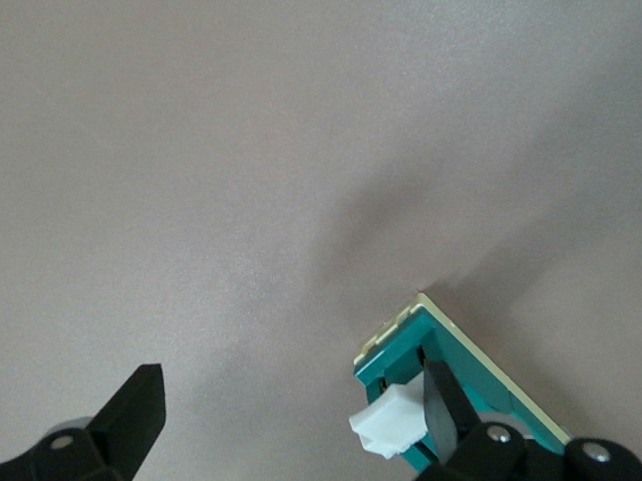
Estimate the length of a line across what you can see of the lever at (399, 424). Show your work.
True span ≈ 2.1 cm
Endpoints: (379, 398), (414, 443)
Span in the image = sqrt((414 - 379)^2 + (443 - 398)^2) = 57 px
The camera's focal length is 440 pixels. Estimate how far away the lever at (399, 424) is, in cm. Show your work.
Depth = focal length * true span / span in the image = 440 * 2.1 / 57 = 16.2 cm
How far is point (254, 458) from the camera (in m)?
0.241
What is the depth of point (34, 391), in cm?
26.9
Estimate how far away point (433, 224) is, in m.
0.203
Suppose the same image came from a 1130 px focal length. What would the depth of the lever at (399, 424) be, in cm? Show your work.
Depth = focal length * true span / span in the image = 1130 * 2.1 / 57 = 41.6 cm
